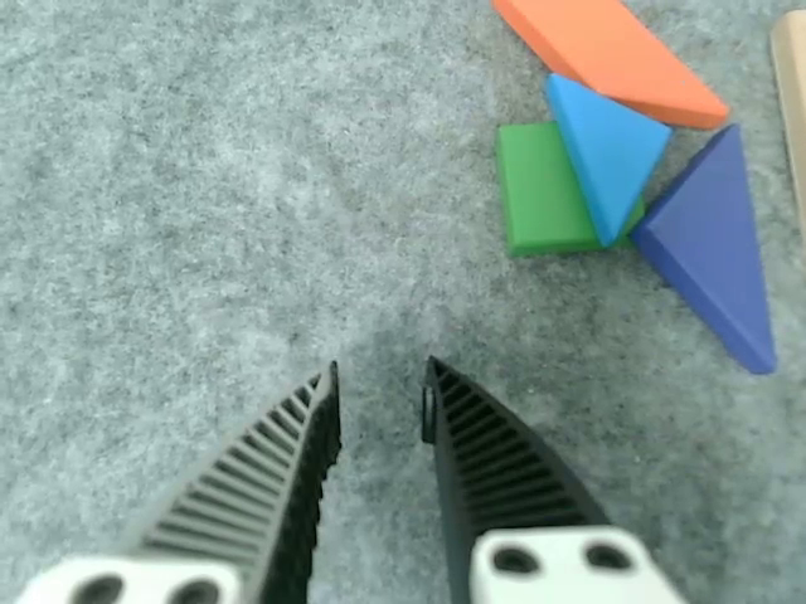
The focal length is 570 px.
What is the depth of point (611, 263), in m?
0.148
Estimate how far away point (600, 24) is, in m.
0.150
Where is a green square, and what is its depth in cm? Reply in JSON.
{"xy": [542, 190], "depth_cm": 14.3}
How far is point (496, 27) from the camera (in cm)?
16.5
